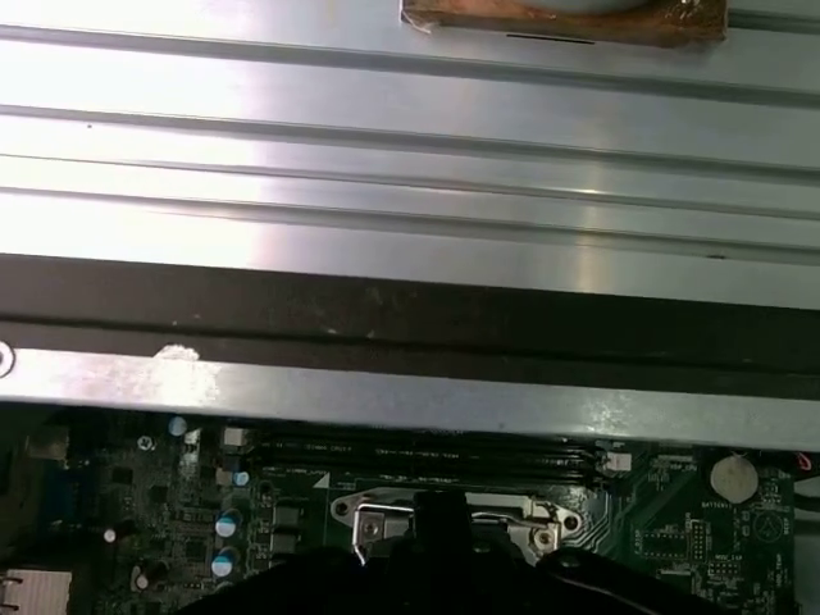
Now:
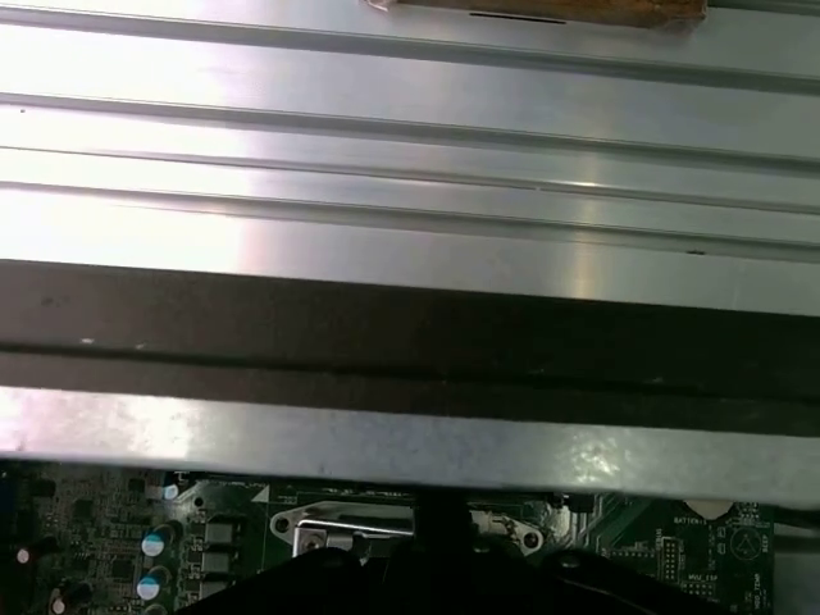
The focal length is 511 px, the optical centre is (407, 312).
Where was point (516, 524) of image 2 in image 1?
[558, 508]
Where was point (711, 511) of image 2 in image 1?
[736, 496]
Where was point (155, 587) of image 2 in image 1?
[228, 565]
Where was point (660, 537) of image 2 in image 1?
[689, 520]
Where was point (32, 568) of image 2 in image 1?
[114, 547]
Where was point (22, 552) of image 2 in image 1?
[109, 532]
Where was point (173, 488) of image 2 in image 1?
[244, 475]
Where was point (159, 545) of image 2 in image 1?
[231, 527]
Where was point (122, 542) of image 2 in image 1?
[195, 525]
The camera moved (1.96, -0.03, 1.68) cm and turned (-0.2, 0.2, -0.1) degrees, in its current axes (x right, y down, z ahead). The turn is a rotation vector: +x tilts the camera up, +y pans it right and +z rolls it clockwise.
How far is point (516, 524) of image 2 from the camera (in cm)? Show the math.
In image 1: (558, 508)
Lens distortion: small
Corrected for the turn = (558, 508) rotated by (0.2, -0.2, 0.1) degrees = (556, 506)
Shift in x = 556 - 516 = 40 px
Pixels from centre = 556 - 407 = 149 px
Depth = (focal length * move right - pixels from centre * move ahead) / shift = (511 * 1.96 - 149 * 1.68) / 40 = (1001.56 - 250.32) / 40 = 751.24 / 40 = 18.8 cm
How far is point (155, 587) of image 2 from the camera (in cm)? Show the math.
In image 1: (228, 565)
Lens distortion: small
Corrected for the turn = (228, 565) rotated by (0.2, -0.2, 0.1) degrees = (226, 563)
Shift in x = 226 - 155 = 71 px
Pixels from centre = 226 - 407 = -181 px
Depth = (focal length * move right - pixels from centre * move ahead) / shift = (511 * 1.96 - (-181) * 1.68) / 71 = (1001.56 - (-304.08)) / 71 = 1305.64 / 71 = 18.4 cm
